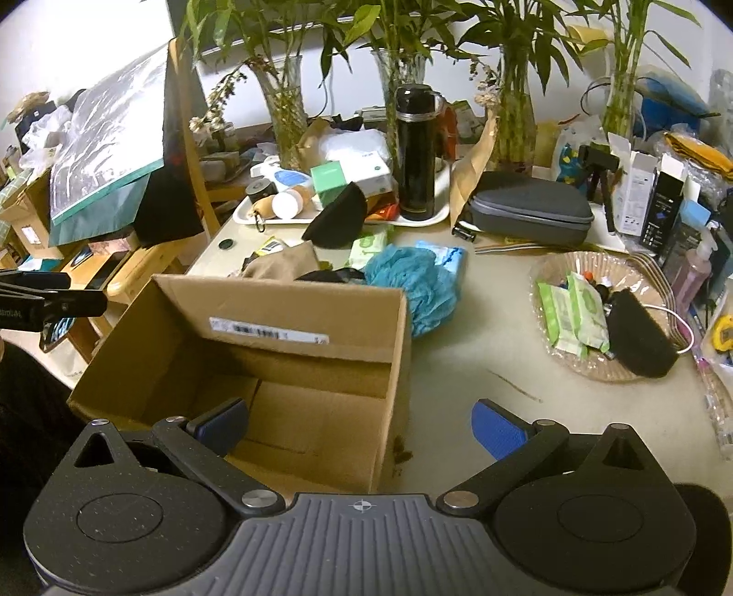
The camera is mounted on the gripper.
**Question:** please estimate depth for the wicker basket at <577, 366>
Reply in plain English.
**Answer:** 36.3 centimeters.

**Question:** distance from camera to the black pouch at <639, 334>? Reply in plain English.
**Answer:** It's roughly 32.5 centimeters from the lens.

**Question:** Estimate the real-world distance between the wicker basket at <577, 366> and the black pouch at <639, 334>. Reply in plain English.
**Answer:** Looks like 9.6 centimeters.

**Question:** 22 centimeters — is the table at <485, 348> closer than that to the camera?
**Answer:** No.

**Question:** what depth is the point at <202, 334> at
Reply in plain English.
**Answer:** The point at <202, 334> sits about 34.8 centimeters away.

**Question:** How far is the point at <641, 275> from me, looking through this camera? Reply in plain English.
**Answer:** The depth is 39.8 centimeters.

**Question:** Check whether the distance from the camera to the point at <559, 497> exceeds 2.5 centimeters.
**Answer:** Yes.

